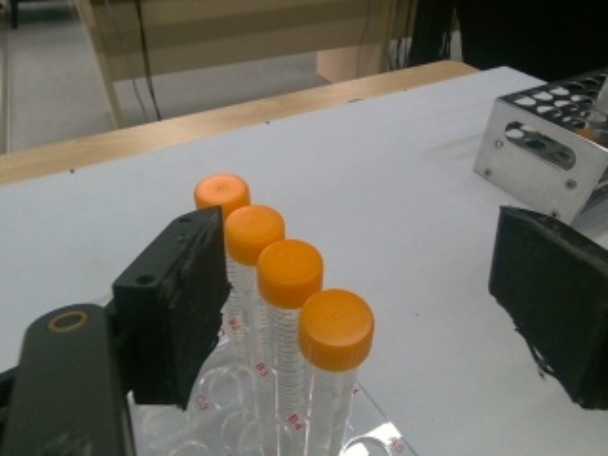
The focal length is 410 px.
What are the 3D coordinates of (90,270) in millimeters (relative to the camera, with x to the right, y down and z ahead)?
(-148, 29, 289)

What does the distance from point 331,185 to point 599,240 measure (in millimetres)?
221

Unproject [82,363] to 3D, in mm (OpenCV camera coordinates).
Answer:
(-31, 19, 58)

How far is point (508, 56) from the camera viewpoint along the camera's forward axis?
1268mm

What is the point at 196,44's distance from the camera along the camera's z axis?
1.464 metres

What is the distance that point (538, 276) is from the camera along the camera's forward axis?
8.5 cm

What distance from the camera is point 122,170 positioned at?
385mm

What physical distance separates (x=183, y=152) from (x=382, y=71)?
5.575 ft

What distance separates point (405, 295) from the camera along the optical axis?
27.5cm

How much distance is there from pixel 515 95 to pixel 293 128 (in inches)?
8.62

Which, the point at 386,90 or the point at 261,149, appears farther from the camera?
the point at 386,90

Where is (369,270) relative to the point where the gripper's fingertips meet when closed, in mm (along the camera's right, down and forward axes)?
(33, 28, 180)

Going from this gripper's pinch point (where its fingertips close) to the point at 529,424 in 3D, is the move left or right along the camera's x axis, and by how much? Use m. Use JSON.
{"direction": "right", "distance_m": 0.103}

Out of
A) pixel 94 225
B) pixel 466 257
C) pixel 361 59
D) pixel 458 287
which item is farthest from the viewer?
pixel 361 59

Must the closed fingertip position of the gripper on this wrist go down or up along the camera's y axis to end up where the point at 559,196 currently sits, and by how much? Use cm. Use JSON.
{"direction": "up", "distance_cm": 2.7}

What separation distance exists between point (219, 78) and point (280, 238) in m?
2.371

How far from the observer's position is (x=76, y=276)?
28.5 centimetres

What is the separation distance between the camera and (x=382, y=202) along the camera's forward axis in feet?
1.155

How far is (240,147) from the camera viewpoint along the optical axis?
41.8cm

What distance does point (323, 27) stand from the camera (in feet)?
5.331

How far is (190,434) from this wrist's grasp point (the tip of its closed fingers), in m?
0.090

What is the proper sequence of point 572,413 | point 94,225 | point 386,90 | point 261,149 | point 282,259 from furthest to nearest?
1. point 386,90
2. point 261,149
3. point 94,225
4. point 572,413
5. point 282,259

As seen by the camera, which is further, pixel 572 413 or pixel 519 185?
pixel 519 185

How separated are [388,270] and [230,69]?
2.394 metres

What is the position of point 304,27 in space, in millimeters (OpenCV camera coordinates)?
(5, -779, 1595)

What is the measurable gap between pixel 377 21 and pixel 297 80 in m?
0.691

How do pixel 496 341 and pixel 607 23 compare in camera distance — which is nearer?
pixel 496 341
